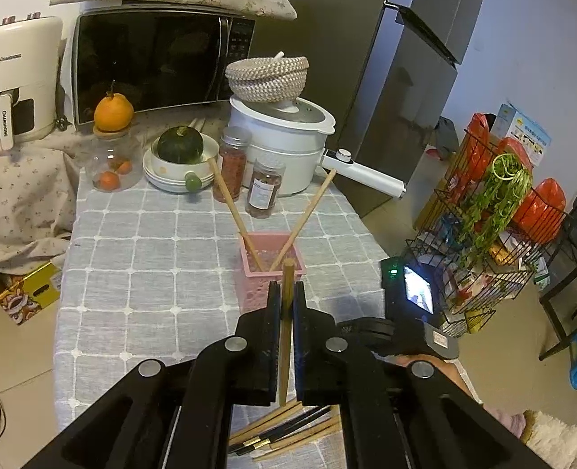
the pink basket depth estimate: 39.4 centimetres
